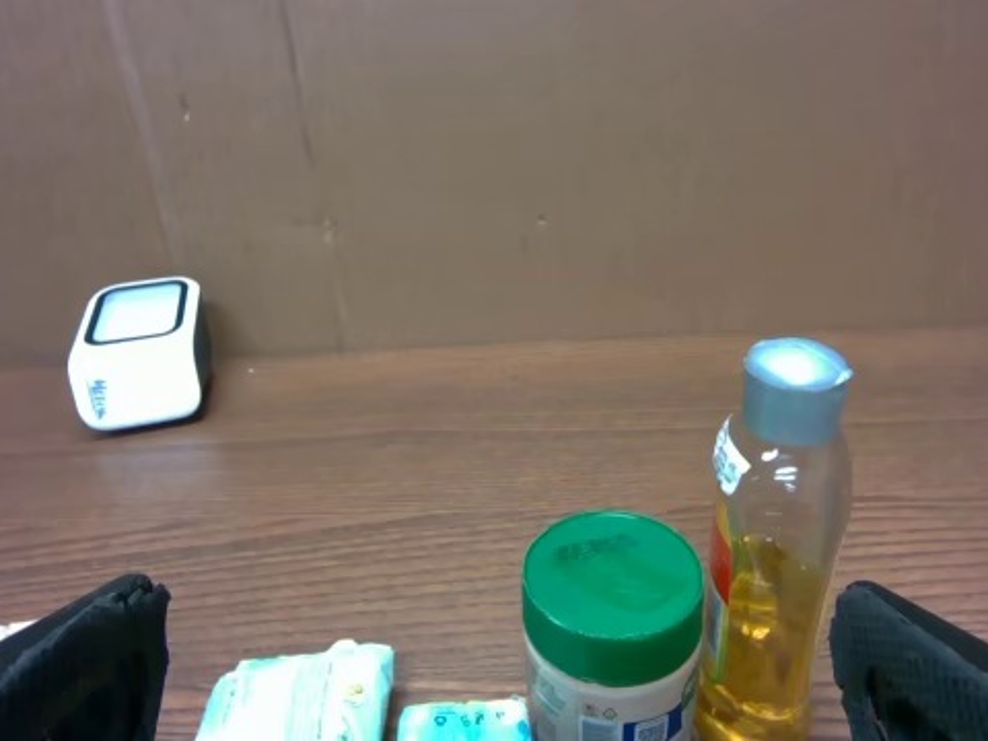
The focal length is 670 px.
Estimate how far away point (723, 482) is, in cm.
22.8
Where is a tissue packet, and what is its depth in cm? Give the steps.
Position in the image: (315, 696)
Opposite edges: (213, 690), (390, 690)
Span in pixels = 390 - 213 = 177 px
Actual span ~ 7.0 cm
Depth = focal length * actual span / span in pixels = 670 * 7.0 / 177 = 26.5 cm
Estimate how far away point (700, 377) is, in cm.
55.1
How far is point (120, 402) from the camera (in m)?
0.51
